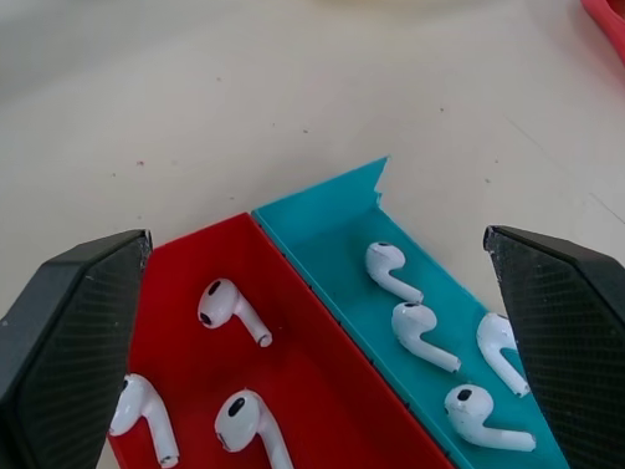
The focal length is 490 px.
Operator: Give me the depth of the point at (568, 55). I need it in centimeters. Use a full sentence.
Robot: Measured from the camera, the point at (568, 55) is 40.2 cm away.
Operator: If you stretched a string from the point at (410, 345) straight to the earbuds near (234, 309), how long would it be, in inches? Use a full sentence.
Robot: The direct distance between the point at (410, 345) and the earbuds near (234, 309) works out to 2.7 in.
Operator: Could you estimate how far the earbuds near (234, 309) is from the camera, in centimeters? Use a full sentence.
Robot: In camera coordinates, the earbuds near (234, 309) has a depth of 18.8 cm.
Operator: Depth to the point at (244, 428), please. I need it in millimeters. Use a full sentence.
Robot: The point at (244, 428) appears at a camera distance of 156 mm.
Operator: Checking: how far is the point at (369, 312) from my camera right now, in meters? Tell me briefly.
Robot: The point at (369, 312) sits 0.204 m from the camera.
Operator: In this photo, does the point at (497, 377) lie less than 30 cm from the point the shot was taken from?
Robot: yep
